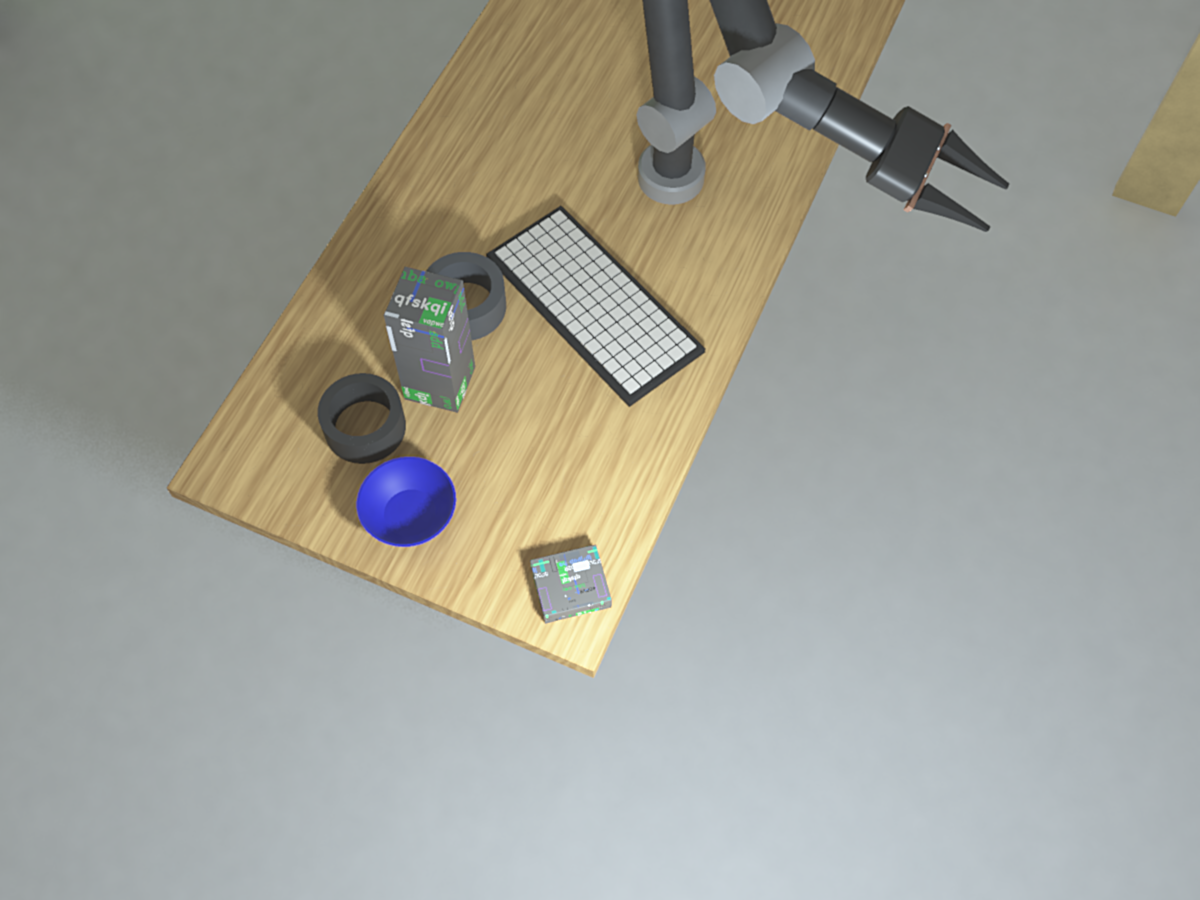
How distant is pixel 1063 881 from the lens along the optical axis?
81.76 inches

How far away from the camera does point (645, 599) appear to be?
229.1 centimetres

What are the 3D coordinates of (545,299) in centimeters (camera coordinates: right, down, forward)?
(-7.2, -19.9, 173.8)

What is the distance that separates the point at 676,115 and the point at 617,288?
235 mm

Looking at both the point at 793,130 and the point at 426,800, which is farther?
the point at 426,800

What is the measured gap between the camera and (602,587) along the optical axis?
1.541 m

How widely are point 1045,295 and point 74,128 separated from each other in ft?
6.650

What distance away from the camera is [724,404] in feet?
8.112

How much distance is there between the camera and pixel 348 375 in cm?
164.6

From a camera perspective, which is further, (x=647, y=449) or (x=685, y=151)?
(x=685, y=151)

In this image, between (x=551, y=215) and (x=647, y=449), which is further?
(x=551, y=215)

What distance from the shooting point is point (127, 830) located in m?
2.103

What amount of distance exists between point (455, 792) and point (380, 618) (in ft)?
1.087

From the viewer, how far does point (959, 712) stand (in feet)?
7.224

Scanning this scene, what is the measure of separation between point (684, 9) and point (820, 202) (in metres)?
1.164

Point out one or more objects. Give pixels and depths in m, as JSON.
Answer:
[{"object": "bowl", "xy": [406, 501], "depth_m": 1.615}]

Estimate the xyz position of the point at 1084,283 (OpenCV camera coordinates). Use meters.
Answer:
(0.959, -0.330, 2.606)

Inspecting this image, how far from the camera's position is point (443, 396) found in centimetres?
164.8
